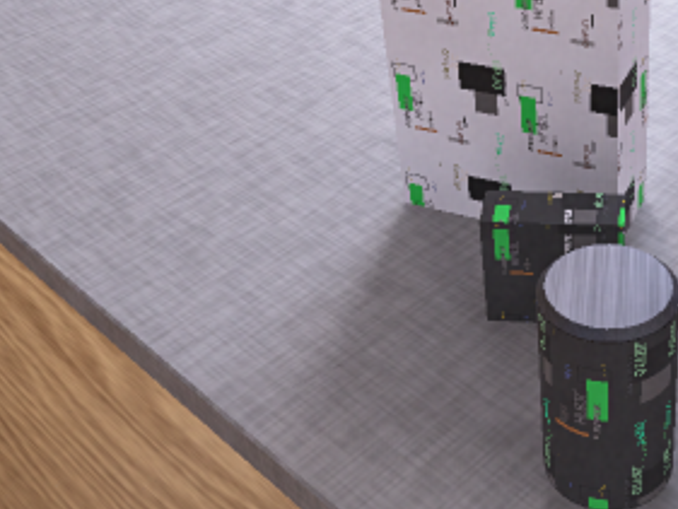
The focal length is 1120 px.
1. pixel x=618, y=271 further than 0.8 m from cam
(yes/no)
no
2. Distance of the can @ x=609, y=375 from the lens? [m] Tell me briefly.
I'd say 0.492 m.
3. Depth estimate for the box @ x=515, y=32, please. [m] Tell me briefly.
Close to 0.643 m.
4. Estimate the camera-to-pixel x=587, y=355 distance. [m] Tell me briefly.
Pixel x=587, y=355 sits about 0.489 m away.
